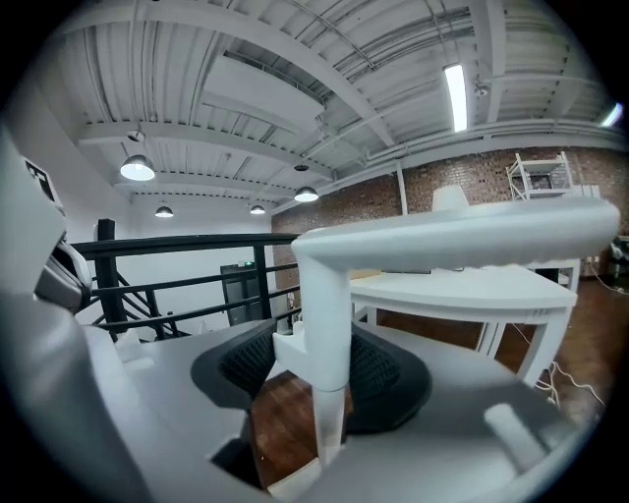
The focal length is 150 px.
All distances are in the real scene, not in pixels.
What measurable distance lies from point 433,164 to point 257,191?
15.665ft

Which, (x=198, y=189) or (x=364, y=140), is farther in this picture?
(x=198, y=189)

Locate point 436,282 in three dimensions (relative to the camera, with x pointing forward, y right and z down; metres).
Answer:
(0.353, 0.372, 0.101)

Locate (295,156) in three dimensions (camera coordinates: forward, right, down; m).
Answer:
(3.096, -0.347, -2.113)

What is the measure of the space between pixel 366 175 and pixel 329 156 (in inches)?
39.82

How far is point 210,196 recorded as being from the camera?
15.956 ft

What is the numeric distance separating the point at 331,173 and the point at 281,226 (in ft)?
10.651

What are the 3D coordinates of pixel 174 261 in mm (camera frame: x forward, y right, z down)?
(4026, -4662, 470)

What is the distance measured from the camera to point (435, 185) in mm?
2266

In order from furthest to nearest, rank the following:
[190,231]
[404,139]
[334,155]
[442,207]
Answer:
[190,231]
[334,155]
[404,139]
[442,207]

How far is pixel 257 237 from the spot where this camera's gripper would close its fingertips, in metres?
0.848

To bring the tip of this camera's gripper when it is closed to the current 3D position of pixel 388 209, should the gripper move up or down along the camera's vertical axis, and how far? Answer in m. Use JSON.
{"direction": "up", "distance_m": 0.924}

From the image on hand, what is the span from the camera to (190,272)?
173.26 inches

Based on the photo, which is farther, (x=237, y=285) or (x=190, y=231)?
(x=237, y=285)

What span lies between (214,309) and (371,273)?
819 mm

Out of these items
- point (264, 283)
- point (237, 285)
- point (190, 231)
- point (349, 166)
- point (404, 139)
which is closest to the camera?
point (264, 283)

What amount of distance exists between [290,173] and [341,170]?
150.0 centimetres

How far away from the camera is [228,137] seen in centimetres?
209.2

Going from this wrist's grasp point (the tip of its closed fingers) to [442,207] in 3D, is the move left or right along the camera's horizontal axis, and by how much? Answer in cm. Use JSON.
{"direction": "right", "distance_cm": 62.7}

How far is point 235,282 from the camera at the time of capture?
19.117 feet

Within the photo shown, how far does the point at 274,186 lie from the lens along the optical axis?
4.897 metres

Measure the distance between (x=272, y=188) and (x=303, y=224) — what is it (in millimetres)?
1668

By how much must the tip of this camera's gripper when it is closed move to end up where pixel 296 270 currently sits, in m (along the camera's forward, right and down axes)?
(5.636, -0.546, 0.830)

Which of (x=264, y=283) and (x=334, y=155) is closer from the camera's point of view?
(x=264, y=283)

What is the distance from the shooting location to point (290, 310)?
106.7 cm

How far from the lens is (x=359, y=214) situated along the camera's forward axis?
3.646 m

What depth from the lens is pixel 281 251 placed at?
21.162ft
